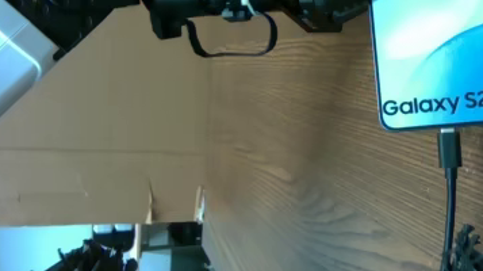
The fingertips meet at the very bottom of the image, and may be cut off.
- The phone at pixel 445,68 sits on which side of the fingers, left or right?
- That's right.
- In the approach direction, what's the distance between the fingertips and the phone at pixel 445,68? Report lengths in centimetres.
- 16.5 centimetres in the pointing direction.
